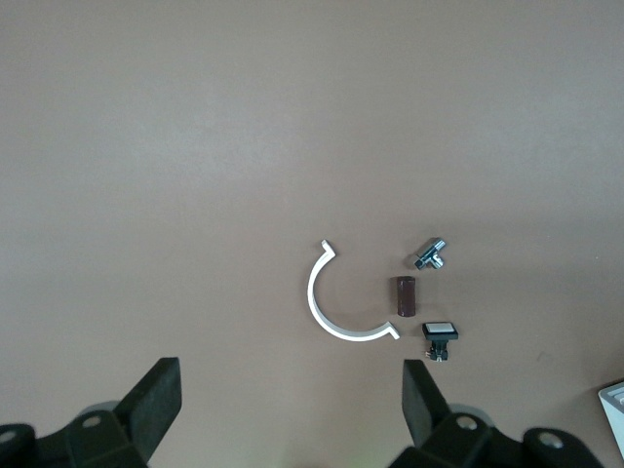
<question>Depth reading at the surface at (x=447, y=195)? Roughly is fine.</question>
<answer>I'd say 595 millimetres.</answer>
<question>The surface at (x=345, y=418) — depth? Roughly is fine.</question>
<answer>I'd estimate 667 millimetres.</answer>
<question>i need the depth for the surface at (x=454, y=83)
Roughly is fine.</question>
<answer>Depth: 567 millimetres.</answer>
<question>Along the viewing direction, how far away is the surface at (x=232, y=246)? Roughly is fine.</question>
<answer>Maybe 626 millimetres.</answer>
<question>does the surface at (x=195, y=427) exceed 500 millimetres in distance from the camera
Return a boolean.</question>
<answer>True</answer>
<question>What's the distance from my viewpoint to the surface at (x=133, y=20)? Roughly is fine.</question>
<answer>Approximately 575 millimetres.</answer>
<question>camera to the surface at (x=124, y=252) distance pls
Roughly is fine.</question>
<answer>Maybe 637 millimetres.</answer>
<question>Measure how far the surface at (x=345, y=418) and the surface at (x=232, y=246) are from each other. Roughly is fine.</question>
<answer>364 millimetres or so.</answer>
